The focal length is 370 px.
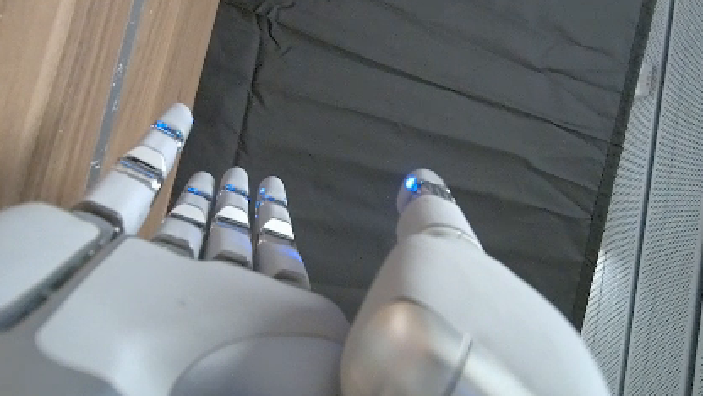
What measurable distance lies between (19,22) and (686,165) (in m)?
1.816

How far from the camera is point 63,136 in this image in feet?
0.622

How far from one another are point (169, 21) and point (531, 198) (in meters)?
0.739

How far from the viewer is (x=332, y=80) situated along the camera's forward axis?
25.85 inches

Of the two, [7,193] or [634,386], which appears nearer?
[7,193]

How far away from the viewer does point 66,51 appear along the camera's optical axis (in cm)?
17.3

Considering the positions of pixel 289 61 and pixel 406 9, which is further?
pixel 406 9

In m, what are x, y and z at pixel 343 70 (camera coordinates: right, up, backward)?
(-0.018, 0.214, -0.664)

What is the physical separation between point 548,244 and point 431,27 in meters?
0.471

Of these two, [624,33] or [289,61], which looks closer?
[289,61]

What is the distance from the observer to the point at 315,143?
654 mm

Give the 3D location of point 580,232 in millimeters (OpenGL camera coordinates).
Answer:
(466, -62, -859)

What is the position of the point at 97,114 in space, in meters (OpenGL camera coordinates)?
(-0.167, 0.050, -0.221)

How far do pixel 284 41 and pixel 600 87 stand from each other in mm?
667

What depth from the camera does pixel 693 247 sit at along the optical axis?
1.394 m

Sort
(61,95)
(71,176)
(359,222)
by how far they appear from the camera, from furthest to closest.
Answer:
(359,222)
(71,176)
(61,95)

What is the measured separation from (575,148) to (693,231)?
87.8 cm

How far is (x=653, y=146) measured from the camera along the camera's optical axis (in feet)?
5.073

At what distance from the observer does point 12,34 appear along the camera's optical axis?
0.134 m

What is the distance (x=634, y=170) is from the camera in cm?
159.3

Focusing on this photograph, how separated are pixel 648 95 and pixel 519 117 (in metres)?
1.129

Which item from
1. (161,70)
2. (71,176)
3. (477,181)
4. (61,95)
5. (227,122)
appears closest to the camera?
(61,95)

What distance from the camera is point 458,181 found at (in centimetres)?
76.0
